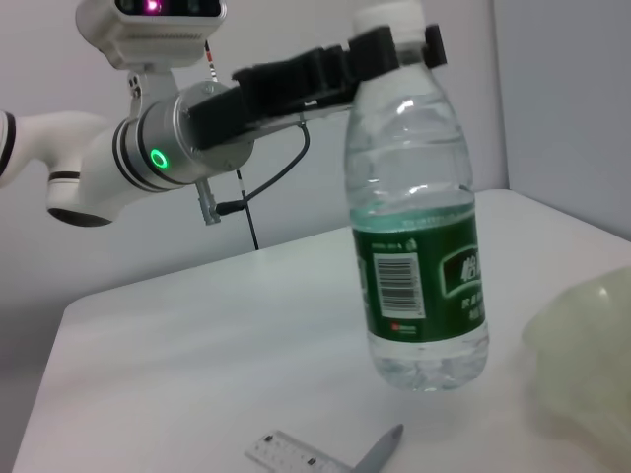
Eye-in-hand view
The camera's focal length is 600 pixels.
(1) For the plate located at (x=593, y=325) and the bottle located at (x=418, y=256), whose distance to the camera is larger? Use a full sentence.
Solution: As for the plate located at (x=593, y=325) and the bottle located at (x=418, y=256), the farther away is the plate.
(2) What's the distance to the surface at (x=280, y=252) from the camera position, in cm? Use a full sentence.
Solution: The camera sees the surface at (x=280, y=252) at a depth of 76.3 cm.
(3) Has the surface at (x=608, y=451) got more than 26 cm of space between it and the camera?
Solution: yes
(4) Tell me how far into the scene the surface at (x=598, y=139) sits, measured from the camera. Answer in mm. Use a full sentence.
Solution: The distance from the camera to the surface at (x=598, y=139) is 630 mm.
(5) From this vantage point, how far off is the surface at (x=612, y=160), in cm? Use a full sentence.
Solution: Looking through the camera, the surface at (x=612, y=160) is about 61.9 cm away.
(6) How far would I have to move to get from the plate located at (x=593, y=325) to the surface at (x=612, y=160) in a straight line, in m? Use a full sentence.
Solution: The 3D distance between the plate located at (x=593, y=325) and the surface at (x=612, y=160) comes to 0.262 m.
